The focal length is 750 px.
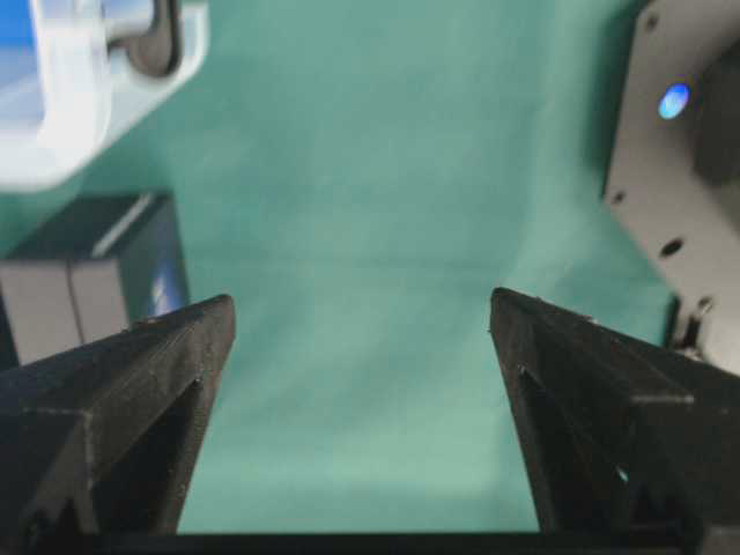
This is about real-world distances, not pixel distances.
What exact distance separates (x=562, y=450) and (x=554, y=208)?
0.905 ft

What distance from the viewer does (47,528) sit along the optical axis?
3.22 inches

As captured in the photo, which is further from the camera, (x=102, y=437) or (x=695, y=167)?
(x=695, y=167)

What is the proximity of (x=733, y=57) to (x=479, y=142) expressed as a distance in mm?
117

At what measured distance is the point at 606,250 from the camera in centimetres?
39.4

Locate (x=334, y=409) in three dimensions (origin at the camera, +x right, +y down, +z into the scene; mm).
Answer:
(-18, 72, 441)

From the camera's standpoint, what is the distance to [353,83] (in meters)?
0.365

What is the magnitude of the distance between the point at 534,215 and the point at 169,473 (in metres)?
0.298

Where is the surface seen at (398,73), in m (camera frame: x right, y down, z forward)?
(0.016, -0.103, 0.362)

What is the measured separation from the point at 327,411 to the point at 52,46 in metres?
0.281

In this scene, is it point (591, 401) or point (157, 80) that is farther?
point (157, 80)

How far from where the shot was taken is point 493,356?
0.422m

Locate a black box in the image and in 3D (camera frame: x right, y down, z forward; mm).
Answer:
(94, 279), at (-113, -4, 313)

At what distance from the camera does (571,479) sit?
0.402 ft

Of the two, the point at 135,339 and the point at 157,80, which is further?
the point at 157,80

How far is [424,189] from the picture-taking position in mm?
385

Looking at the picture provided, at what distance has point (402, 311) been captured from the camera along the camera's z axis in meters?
0.413

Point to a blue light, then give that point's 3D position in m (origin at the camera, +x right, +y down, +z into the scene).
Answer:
[673, 101], at (0.140, -0.084, 0.340)

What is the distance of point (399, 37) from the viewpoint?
355mm
